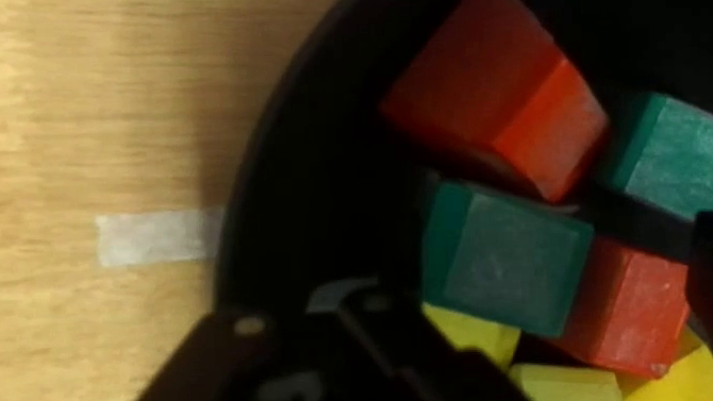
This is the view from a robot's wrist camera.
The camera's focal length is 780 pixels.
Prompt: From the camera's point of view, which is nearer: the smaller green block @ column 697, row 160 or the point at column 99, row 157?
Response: The smaller green block @ column 697, row 160 is closer.

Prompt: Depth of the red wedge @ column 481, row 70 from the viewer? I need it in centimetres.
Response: Maybe 16.1 centimetres.

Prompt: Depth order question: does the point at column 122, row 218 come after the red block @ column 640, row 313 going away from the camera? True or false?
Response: true

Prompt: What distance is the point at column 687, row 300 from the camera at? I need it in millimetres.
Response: The depth is 165 millimetres.

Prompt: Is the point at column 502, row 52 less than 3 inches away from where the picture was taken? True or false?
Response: false

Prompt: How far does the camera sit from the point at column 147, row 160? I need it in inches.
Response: 7.9 inches or so.

